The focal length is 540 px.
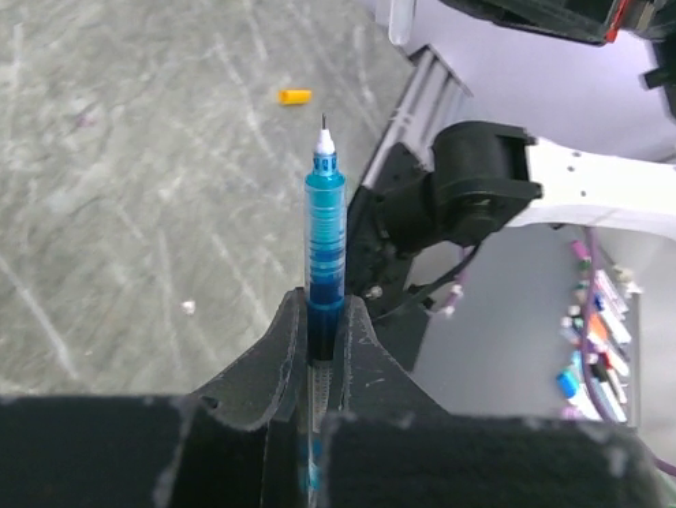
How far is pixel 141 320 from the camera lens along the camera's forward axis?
13.22 inches

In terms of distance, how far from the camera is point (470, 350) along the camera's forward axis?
54.3 centimetres

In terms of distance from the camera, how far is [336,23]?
56.6 centimetres

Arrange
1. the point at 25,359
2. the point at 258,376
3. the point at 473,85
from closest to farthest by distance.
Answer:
the point at 258,376 < the point at 25,359 < the point at 473,85

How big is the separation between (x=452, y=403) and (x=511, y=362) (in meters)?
0.122

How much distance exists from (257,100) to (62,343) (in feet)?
0.828

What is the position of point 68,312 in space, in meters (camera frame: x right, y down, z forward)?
(-0.154, 0.033, 0.310)

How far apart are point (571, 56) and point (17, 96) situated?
0.583 m

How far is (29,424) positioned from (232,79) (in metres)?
0.444

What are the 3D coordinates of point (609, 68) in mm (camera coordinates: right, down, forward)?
(326, -222, 623)

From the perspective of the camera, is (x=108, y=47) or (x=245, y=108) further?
(x=245, y=108)

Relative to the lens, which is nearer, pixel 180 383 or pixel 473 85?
pixel 180 383

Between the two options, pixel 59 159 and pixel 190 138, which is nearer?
pixel 59 159

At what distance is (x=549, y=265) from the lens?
2.355 ft

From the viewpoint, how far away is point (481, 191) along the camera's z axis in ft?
1.266

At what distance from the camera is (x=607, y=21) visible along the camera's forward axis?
0.167m

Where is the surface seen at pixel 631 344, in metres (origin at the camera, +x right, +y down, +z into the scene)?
(0.445, 0.137, 0.794)

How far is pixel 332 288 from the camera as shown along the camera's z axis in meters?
0.129

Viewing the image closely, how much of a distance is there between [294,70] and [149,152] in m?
0.183

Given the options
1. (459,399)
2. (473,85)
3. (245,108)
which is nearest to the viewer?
(245,108)

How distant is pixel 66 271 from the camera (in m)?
0.315

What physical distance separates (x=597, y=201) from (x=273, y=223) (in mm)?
253

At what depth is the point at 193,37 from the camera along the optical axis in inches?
16.92
